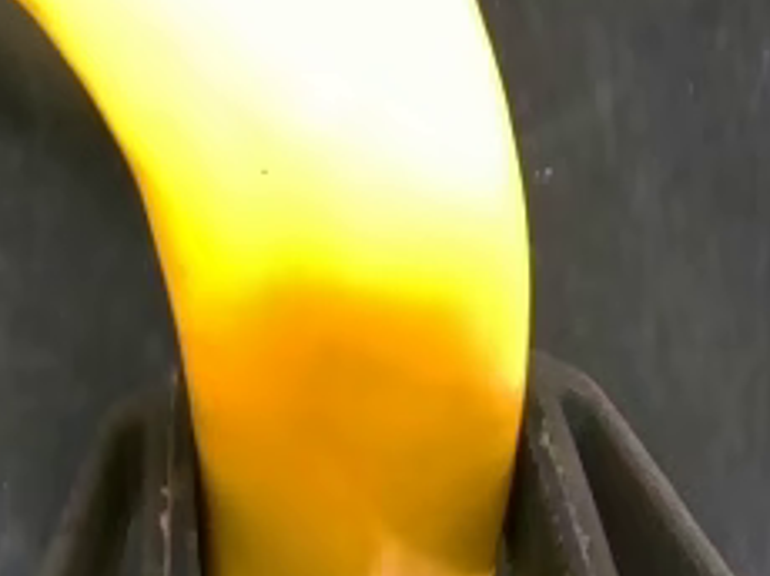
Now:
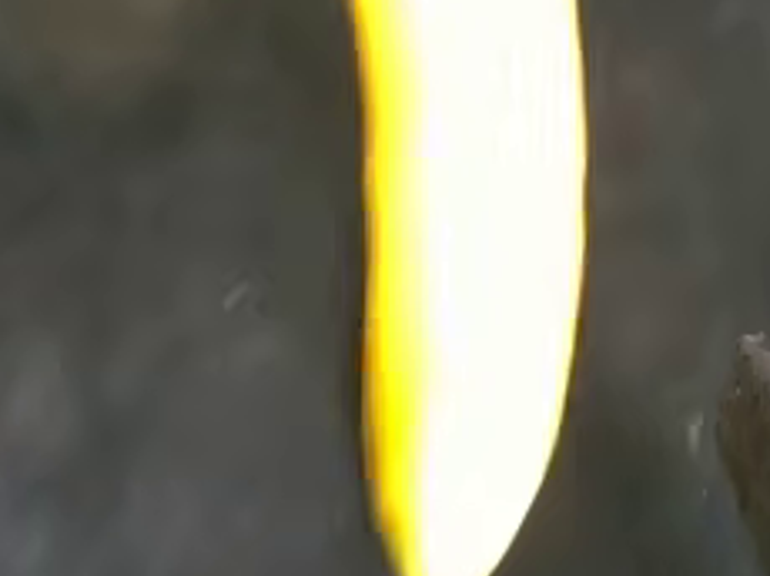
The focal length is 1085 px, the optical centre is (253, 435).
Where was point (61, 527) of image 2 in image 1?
out of view
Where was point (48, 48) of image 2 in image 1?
out of view
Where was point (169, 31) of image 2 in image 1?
out of view
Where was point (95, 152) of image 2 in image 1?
out of view
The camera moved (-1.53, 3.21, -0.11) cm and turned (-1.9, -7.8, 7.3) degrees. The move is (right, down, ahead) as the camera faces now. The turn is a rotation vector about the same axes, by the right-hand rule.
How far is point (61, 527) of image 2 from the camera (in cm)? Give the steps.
Same point in image 1: out of view, so can't triangulate
Depth by eye ≈ 18.0 cm
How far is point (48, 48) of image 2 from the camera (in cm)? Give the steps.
Same point in image 1: out of view, so can't triangulate
Depth by eye ≈ 17.7 cm
